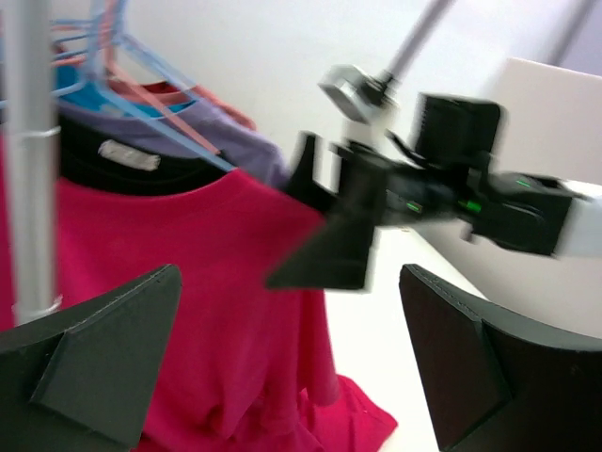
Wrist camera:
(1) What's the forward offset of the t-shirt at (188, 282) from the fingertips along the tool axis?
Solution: Close to 0.079 m.
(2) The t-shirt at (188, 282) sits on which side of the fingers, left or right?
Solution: Left, that's it.
